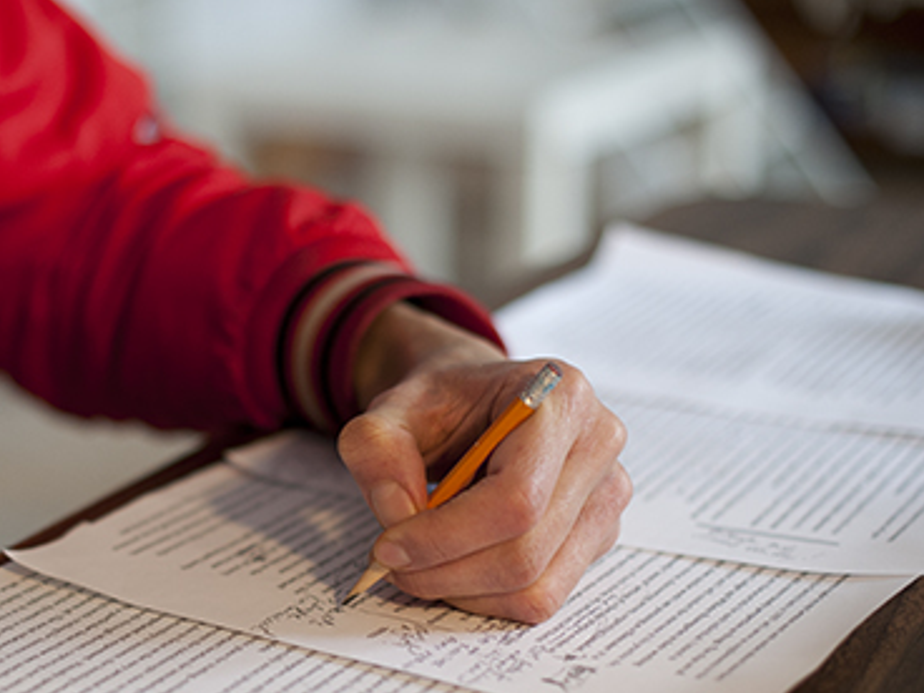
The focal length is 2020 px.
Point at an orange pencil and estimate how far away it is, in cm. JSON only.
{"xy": [473, 460], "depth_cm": 67.0}
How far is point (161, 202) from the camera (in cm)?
87.6
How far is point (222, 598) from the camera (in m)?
0.664
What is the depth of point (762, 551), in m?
0.688
